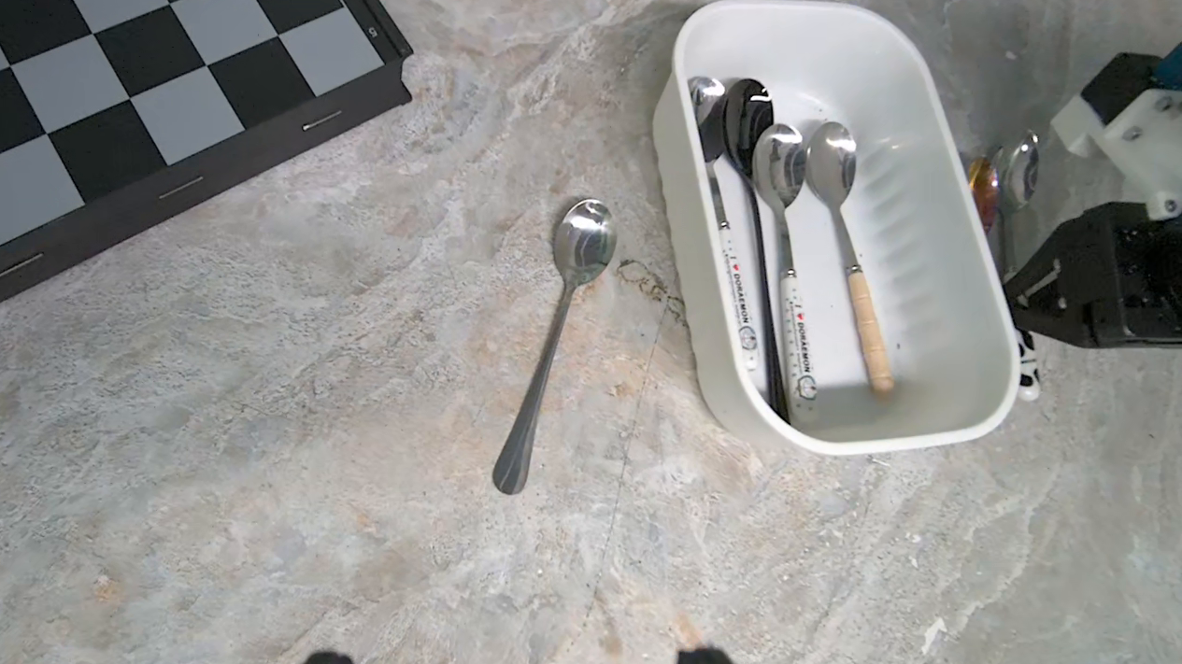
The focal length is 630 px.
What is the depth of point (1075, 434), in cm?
38.9
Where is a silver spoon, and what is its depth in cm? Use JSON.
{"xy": [830, 145], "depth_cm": 40.6}
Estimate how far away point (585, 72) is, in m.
0.41
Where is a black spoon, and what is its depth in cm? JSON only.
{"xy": [748, 114], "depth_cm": 39.9}
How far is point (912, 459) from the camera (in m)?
0.37
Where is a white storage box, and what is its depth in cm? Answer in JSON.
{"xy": [830, 55], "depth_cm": 40.3}
